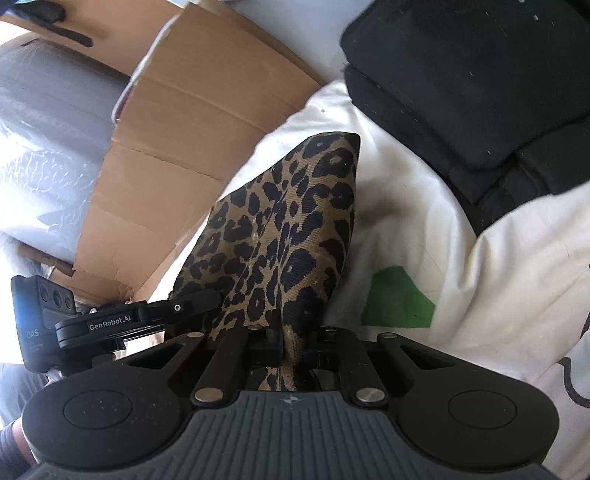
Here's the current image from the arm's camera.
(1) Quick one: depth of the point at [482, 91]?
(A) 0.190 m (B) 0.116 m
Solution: (B)
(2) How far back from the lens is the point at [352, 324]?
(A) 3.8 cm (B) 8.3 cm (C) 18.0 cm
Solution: (C)
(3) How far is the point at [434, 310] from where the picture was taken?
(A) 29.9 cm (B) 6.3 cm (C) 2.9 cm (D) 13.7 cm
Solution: (D)
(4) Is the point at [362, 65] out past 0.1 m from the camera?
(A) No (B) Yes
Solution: (B)
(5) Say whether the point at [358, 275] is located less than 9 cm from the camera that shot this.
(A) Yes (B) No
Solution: (B)
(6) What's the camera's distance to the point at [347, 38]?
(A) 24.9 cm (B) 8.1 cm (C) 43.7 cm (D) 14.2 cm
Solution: (A)
